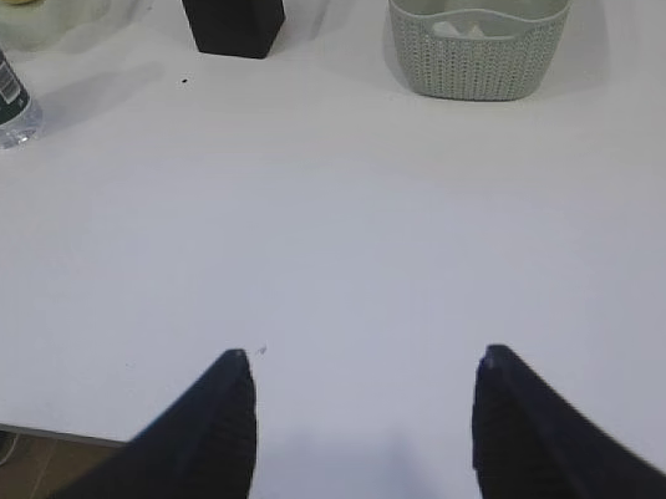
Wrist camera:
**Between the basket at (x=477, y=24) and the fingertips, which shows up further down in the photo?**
The fingertips

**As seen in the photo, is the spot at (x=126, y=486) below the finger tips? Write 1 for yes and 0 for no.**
1

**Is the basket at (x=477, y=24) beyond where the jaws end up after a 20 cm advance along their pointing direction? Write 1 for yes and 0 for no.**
1

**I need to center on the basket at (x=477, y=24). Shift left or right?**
Right

